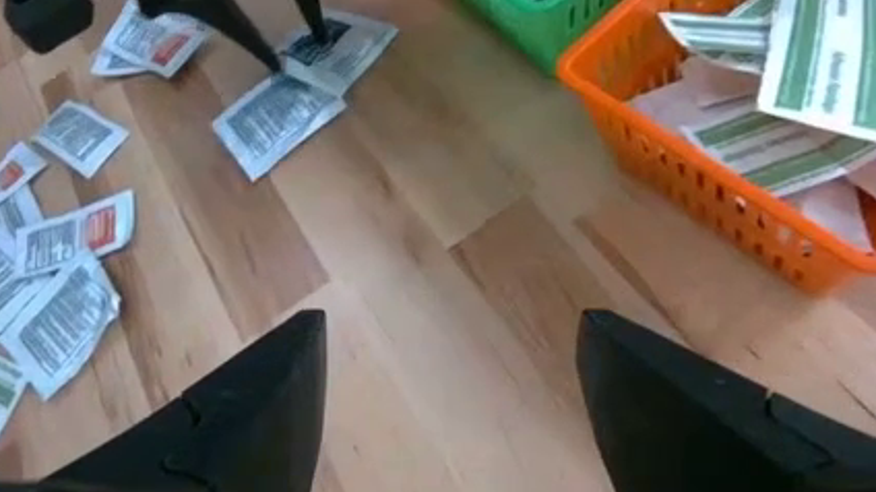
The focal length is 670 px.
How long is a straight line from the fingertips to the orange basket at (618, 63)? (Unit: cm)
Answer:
15.9 cm
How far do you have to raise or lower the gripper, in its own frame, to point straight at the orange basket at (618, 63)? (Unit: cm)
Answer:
2.4 cm up
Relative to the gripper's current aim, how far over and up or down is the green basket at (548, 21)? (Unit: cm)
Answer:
4.3 cm to the right, 3.7 cm up
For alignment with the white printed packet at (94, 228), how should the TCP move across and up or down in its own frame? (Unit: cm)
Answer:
15.7 cm to the left, 6.1 cm down
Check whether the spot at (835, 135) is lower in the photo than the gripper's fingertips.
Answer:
No
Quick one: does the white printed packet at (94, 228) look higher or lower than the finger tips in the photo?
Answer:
Higher
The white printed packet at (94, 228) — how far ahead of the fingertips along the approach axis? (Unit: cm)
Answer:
20.2 cm
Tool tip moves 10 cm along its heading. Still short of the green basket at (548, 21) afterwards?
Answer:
Yes
